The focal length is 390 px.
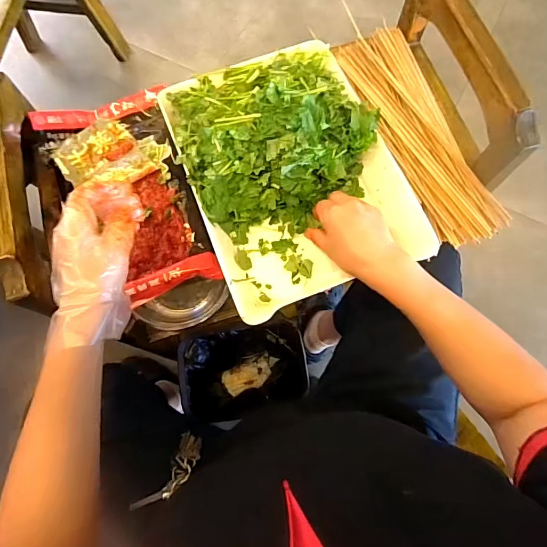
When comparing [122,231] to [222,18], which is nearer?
[122,231]

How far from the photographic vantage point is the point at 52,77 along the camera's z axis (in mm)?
1430

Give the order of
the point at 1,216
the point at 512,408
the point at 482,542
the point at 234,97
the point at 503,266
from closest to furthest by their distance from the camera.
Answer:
the point at 482,542, the point at 512,408, the point at 1,216, the point at 234,97, the point at 503,266

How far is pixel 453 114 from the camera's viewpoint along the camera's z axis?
0.535 metres

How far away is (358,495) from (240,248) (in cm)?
29.4

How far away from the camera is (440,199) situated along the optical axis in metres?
0.498

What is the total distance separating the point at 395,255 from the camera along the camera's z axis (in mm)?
407

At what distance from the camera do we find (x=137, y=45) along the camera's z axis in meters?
1.350

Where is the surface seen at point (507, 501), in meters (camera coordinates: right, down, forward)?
(0.173, 0.169, 0.289)

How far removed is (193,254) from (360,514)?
0.317 metres

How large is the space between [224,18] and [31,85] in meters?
0.781

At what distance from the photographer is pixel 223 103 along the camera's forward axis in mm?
479

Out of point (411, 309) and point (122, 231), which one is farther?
point (411, 309)

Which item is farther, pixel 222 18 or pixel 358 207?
pixel 222 18

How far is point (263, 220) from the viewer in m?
0.498

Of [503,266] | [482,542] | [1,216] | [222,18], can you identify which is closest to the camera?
[482,542]

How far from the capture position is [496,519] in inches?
11.50

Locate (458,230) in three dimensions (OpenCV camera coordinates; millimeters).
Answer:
(229, -53, 482)

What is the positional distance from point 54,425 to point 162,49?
139.1 centimetres

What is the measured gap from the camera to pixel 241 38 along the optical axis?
1.371 metres

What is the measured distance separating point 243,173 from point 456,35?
305mm

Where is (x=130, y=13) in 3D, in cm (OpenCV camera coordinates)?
(-50.1, -91.0, 136.7)

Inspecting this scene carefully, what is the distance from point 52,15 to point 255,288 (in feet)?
4.731
